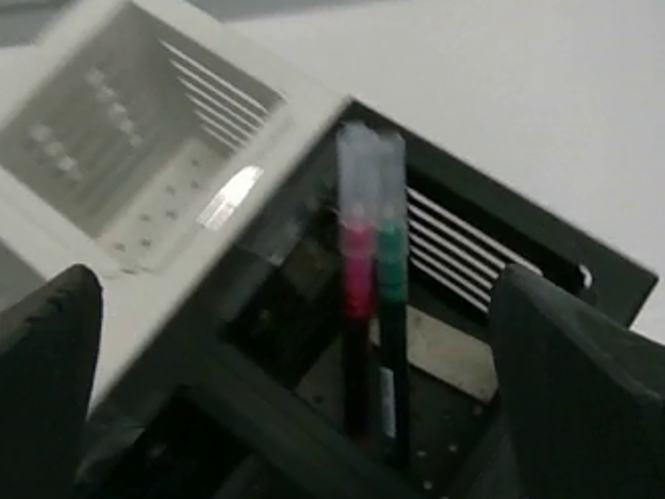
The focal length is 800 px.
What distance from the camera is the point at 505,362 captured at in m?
0.14

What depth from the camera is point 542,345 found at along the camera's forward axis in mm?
120

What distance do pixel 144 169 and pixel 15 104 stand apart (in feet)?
0.32

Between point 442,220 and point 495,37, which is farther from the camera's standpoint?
point 495,37

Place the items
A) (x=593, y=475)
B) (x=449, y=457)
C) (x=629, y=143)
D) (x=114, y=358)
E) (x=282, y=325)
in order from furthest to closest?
(x=629, y=143), (x=449, y=457), (x=282, y=325), (x=114, y=358), (x=593, y=475)

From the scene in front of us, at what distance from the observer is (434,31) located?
1.356 ft

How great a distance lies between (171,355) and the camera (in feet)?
0.76

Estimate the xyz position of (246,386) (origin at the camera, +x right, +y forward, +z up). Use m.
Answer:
(-0.024, 0.225, -0.037)

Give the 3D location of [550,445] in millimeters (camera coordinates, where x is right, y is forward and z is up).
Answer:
(31, 118, -28)

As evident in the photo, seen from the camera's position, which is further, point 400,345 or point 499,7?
point 499,7

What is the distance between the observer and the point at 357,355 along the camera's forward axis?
0.883ft

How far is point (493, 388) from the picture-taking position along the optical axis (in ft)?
1.02

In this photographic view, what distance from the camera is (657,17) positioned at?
40.3 centimetres

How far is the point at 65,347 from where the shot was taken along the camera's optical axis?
0.413 feet

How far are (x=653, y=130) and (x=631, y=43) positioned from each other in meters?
0.05

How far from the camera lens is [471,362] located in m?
0.32

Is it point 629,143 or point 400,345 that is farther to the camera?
point 629,143

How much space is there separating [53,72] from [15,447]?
19.2 centimetres

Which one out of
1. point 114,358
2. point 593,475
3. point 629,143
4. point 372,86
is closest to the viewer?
point 593,475

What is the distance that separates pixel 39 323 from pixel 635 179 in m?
0.32

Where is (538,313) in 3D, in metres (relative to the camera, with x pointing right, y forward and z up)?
(0.031, 0.122, -0.009)

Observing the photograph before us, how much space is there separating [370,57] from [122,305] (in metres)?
0.23

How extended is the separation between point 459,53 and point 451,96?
2.6 cm
